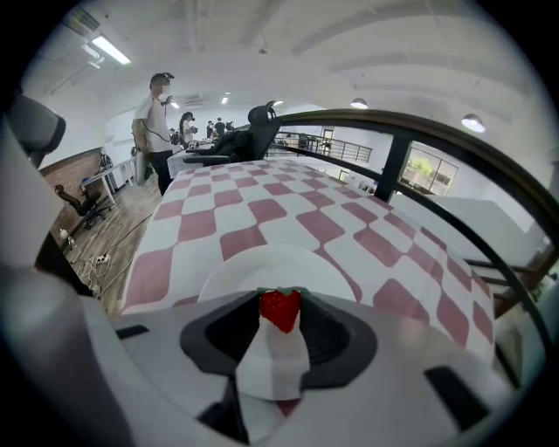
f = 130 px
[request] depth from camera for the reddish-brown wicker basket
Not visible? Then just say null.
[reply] null
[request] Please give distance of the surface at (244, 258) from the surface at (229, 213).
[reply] 120 millimeters
